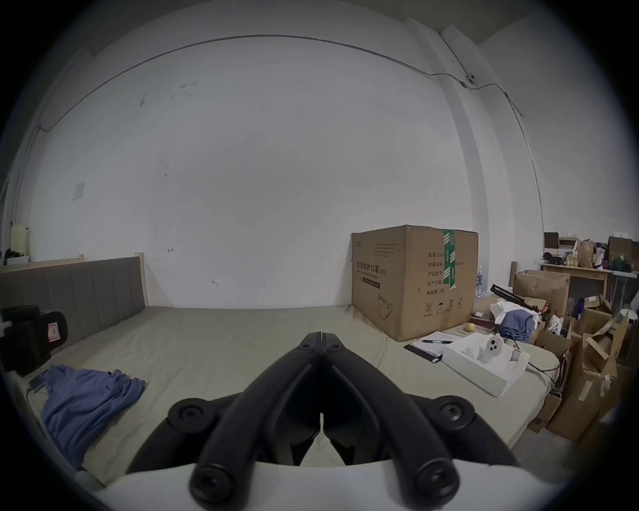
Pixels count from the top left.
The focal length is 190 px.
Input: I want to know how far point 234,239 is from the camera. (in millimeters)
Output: ~1124 mm
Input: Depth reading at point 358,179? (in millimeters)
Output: ~1277 mm
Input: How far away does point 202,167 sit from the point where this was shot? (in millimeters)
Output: ~1052 mm
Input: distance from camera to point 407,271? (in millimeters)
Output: ~701 mm
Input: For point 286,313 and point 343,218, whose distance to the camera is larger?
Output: point 343,218
